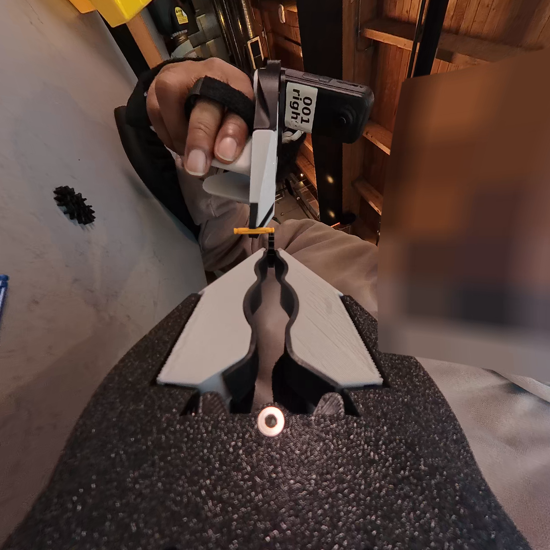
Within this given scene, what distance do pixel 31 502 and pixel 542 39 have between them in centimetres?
324.7

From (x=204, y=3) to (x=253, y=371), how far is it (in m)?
7.36

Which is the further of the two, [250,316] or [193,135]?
[193,135]

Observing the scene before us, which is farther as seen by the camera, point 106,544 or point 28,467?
point 28,467

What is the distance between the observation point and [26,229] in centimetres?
10.6

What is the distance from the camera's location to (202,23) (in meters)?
4.74

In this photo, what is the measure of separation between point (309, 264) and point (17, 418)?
1.018 feet

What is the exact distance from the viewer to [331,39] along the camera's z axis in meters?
3.12

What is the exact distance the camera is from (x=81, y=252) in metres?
0.13

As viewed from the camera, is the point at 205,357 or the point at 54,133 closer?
the point at 205,357

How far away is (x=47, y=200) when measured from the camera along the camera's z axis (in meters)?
0.12

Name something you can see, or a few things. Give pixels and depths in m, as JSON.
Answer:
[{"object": "loose black connector", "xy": [74, 205], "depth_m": 0.136}, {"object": "orange rod", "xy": [253, 230], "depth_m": 0.147}]

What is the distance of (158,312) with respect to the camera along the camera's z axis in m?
0.18

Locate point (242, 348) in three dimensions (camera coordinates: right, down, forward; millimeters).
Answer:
(-10, 23, 73)

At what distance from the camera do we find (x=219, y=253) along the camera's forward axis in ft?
1.26

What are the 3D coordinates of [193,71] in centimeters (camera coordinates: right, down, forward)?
(-6.5, -16.2, 18.4)

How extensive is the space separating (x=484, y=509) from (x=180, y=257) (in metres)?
0.28

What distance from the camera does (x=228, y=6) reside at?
15.531ft
